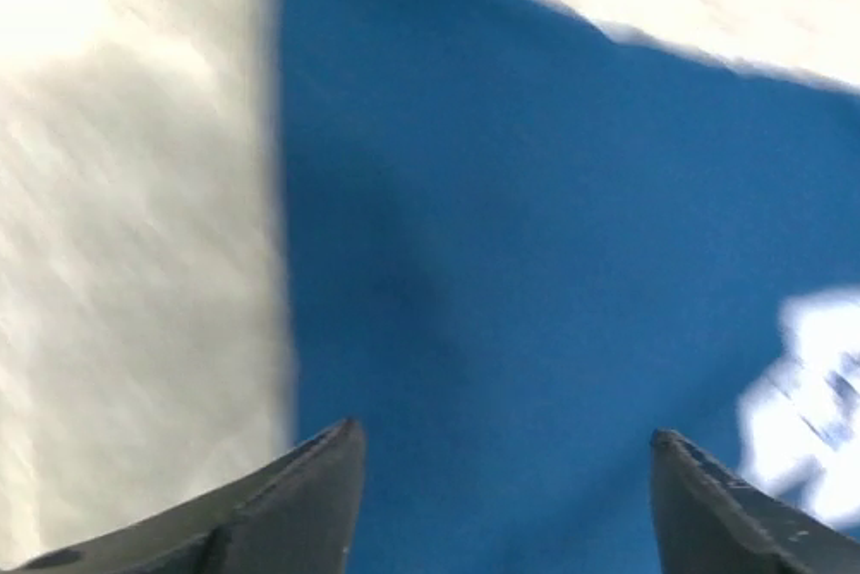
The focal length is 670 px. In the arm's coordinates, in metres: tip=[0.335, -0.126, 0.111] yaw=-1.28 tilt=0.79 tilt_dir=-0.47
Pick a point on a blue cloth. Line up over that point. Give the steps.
Blue cloth: pixel (558, 229)
Spot straight below the gripper: (352, 334)
Error right in the picture ≈ 0.079 m
Error up in the picture ≈ 0.030 m
Picture right, in the arm's axes = (cos(yaw), sin(yaw)) = (cos(-1.28), sin(-1.28)) = (0.287, -0.958)
Picture up, in the arm's axes = (-sin(yaw), cos(yaw)) = (0.958, 0.287)
Move = error right × picture right + error up × picture up = 0.079 × (0.287, -0.958) + 0.030 × (0.958, 0.287) = (0.051, -0.067) m
New position = tip + move = (0.335, -0.126) + (0.051, -0.067) = (0.386, -0.193) m
Length of the move = √(0.051² + (-0.067)²) = 0.084 m
Lined up before the move (within 0.02 m)? 0.084 ≥ 0.02, so no
